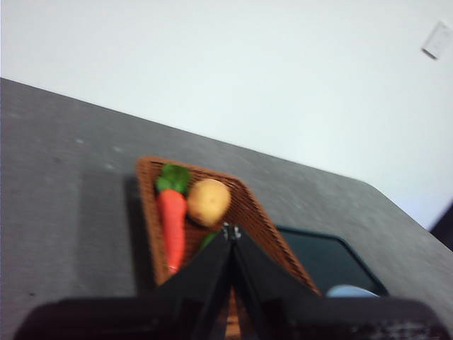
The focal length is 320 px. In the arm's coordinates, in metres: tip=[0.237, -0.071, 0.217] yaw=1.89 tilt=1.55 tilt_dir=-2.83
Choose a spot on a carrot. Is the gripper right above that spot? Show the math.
Carrot: pixel (172, 205)
Spot straight below the gripper: below the image
Gap right in the image ≈ -0.020 m
Gap up in the image ≈ 0.272 m
Image right, in the arm's axes = (cos(yaw), sin(yaw)) = (cos(1.89), sin(1.89)) = (-0.314, 0.949)
Image up, in the arm's axes = (-sin(yaw), cos(yaw)) = (-0.949, -0.314)
Move = gap right * image right + gap up * image up = -0.020 * (-0.314, 0.949) + 0.272 * (-0.949, -0.314) = (-0.252, -0.104) m
Target = tip + move = (0.237, -0.071) + (-0.252, -0.104) = (-0.015, -0.175) m
Length of the move = sqrt((-0.252)^2 + (-0.104)^2) = 0.273 m
Lined up (within 0.02 m)? 0.273 >= 0.02, so no
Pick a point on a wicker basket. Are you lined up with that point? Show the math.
Wicker basket: pixel (245, 212)
Spot straight below the gripper: below the image
Gap right in the image ≈ 0.094 m
Gap up in the image ≈ 0.342 m
Image right, in the arm's axes = (cos(yaw), sin(yaw)) = (cos(1.89), sin(1.89)) = (-0.314, 0.949)
Image up, in the arm's axes = (-sin(yaw), cos(yaw)) = (-0.949, -0.314)
Move = gap right * image right + gap up * image up = 0.094 * (-0.314, 0.949) + 0.342 * (-0.949, -0.314) = (-0.354, -0.018) m
Target = tip + move = (0.237, -0.071) + (-0.354, -0.018) = (-0.117, -0.089) m
Length of the move = sqrt((-0.354)^2 + (-0.018)^2) = 0.354 m
Lined up (within 0.02 m)? 0.354 >= 0.02, so no
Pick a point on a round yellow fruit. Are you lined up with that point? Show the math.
Round yellow fruit: pixel (209, 196)
Spot straight below the gripper: below the image
Gap right in the image ≈ 0.025 m
Gap up in the image ≈ 0.301 m
Image right, in the arm's axes = (cos(yaw), sin(yaw)) = (cos(1.89), sin(1.89)) = (-0.314, 0.949)
Image up, in the arm's axes = (-sin(yaw), cos(yaw)) = (-0.949, -0.314)
Move = gap right * image right + gap up * image up = 0.025 * (-0.314, 0.949) + 0.301 * (-0.949, -0.314) = (-0.293, -0.071) m
Target = tip + move = (0.237, -0.071) + (-0.293, -0.071) = (-0.056, -0.142) m
Length of the move = sqrt((-0.293)^2 + (-0.071)^2) = 0.301 m
Lined up (within 0.02 m)? 0.301 >= 0.02, so no
